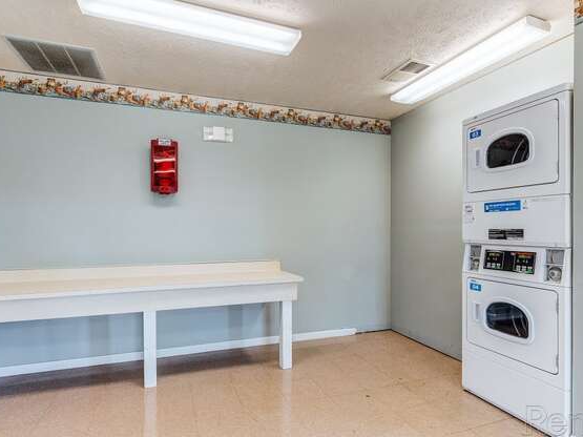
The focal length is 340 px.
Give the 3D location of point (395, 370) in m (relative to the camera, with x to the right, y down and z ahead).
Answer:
(0.97, 1.42, 3.20)

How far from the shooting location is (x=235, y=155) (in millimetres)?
3702

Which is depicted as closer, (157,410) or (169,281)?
(157,410)

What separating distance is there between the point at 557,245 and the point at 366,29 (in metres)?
1.88

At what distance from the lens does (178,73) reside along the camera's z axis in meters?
2.99

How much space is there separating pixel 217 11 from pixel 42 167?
222 cm

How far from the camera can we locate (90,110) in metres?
3.18

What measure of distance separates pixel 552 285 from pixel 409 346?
1980 mm

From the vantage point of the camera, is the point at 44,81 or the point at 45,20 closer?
the point at 45,20

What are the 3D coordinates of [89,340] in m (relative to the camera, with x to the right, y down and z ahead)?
(-1.94, 1.17, 3.18)

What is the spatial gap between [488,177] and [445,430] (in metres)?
1.80

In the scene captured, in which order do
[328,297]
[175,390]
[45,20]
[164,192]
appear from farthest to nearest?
[328,297] > [164,192] > [175,390] > [45,20]

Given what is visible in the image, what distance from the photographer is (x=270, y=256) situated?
384cm

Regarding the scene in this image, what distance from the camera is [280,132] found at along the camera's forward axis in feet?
12.8

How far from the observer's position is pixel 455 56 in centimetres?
281

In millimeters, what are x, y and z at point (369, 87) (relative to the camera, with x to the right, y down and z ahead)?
(767, -1300, 3387)

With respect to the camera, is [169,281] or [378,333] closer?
[169,281]

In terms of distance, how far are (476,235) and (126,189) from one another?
317 cm

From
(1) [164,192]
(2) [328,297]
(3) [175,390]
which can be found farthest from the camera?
(2) [328,297]

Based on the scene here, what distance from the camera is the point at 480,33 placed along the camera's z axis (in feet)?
8.11

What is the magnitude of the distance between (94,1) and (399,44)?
6.87 feet

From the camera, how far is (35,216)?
3.02m

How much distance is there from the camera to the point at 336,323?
4.13 metres
